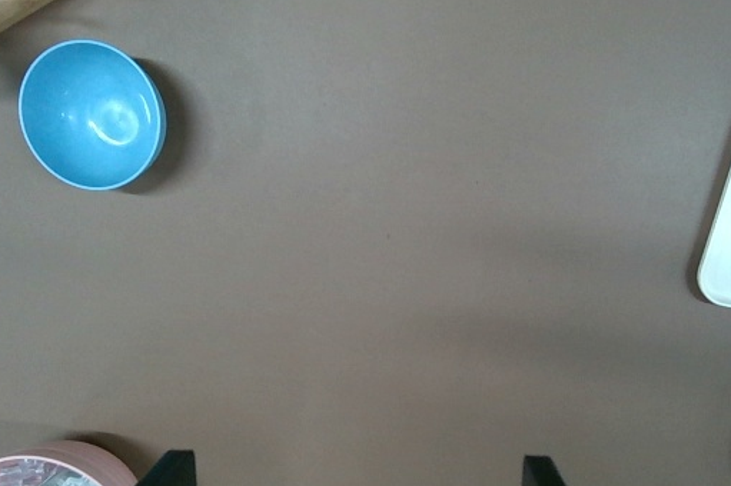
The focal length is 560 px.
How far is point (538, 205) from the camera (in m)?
0.571
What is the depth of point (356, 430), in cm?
62.7
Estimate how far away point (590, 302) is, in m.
0.590
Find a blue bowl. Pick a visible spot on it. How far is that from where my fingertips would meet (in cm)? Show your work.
Where the fingertips would meet: pixel (360, 485), depth ≈ 16.4 cm
Blue bowl: pixel (90, 106), depth ≈ 54.5 cm
Ahead = object depth − fingertip depth = 54.5 − 16.4 = 38.1 cm
Right of the fingertips ≈ -29.1 cm
Down from the fingertips ≈ -23.1 cm
Total distance = √(ahead² + right² + down²) = √(38.1² + (-29.1)² + (-23.1)²) = 53.2 cm
